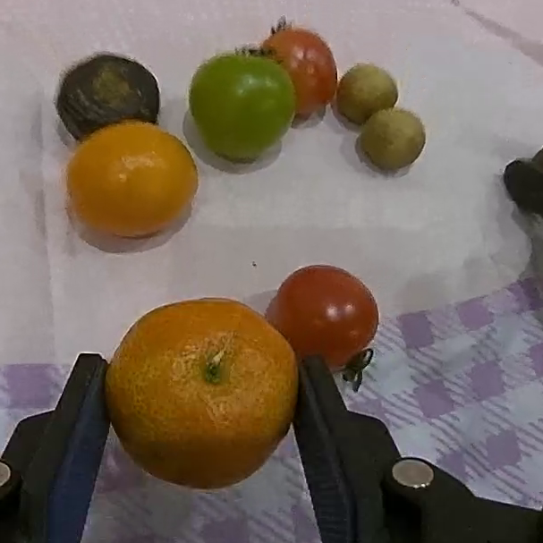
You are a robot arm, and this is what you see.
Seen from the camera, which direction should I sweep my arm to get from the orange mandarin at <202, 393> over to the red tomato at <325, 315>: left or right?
right

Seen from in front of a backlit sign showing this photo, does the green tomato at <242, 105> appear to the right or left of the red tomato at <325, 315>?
left

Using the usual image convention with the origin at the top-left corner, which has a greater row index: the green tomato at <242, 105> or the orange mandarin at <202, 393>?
the orange mandarin

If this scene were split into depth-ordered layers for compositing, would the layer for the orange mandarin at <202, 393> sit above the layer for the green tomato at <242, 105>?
yes

